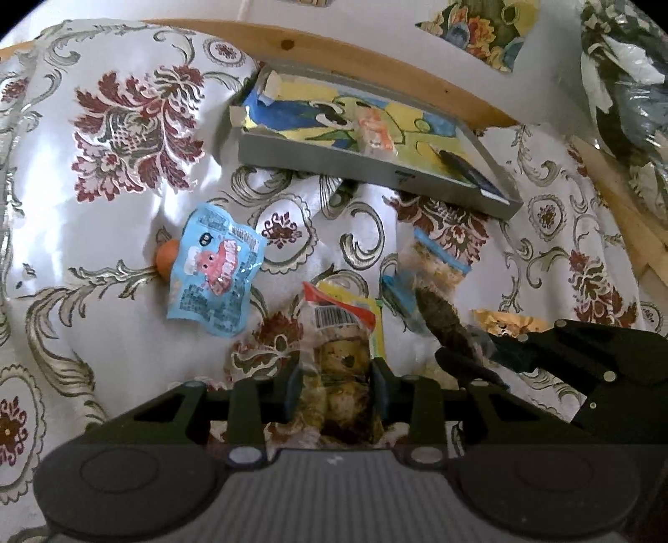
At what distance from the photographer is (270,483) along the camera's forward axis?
0.165 ft

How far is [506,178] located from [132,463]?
47.5 centimetres

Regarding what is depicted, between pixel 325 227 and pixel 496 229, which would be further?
pixel 496 229

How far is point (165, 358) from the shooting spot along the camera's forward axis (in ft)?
0.54

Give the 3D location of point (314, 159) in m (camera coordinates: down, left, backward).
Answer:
(-0.123, 0.022, -0.275)

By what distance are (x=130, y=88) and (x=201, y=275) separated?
8.77 inches

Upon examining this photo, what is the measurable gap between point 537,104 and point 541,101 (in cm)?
1.5

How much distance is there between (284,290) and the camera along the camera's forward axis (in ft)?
0.76

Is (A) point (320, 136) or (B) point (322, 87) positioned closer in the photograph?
(A) point (320, 136)

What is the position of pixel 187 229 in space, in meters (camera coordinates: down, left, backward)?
(-0.042, 0.104, -0.196)

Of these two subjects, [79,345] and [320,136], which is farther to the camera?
[320,136]

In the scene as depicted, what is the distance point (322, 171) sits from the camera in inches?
11.37

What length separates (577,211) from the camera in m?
0.33

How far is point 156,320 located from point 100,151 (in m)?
0.16

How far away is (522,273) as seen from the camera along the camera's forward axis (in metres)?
0.34

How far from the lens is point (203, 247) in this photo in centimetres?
19.7

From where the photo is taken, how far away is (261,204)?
0.854 ft
